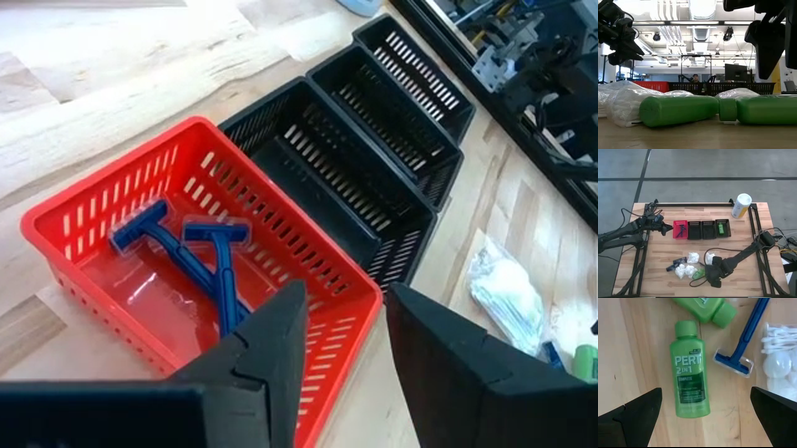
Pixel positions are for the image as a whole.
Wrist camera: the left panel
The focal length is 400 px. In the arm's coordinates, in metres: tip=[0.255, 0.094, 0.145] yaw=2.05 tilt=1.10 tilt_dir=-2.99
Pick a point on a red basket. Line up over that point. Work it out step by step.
Red basket: pixel (196, 269)
Where the gripper would land: (180, 408)
Offset right in the image ≈ -0.012 m, after correcting for the viewing angle (in raw pixels, the point is right of the landing spot)
Offset up in the image ≈ 0.068 m
Image right, in the arm's axes = (cos(yaw), sin(yaw)) = (cos(2.05), sin(2.05)) = (-0.461, 0.887)
Image up, in the arm's axes = (-sin(yaw), cos(yaw)) = (-0.887, -0.461)
Move = offset right × image right + offset up × image up = -0.012 × (-0.461, 0.887) + 0.068 × (-0.887, -0.461) = (-0.055, -0.042) m
Goal = tip + move = (0.255, 0.094) + (-0.055, -0.042) = (0.200, 0.052) m
Length of the move = √((-0.055)² + (-0.042)²) = 0.069 m
Lined up already (within 0.02 m)? 0.069 ≥ 0.02, so no
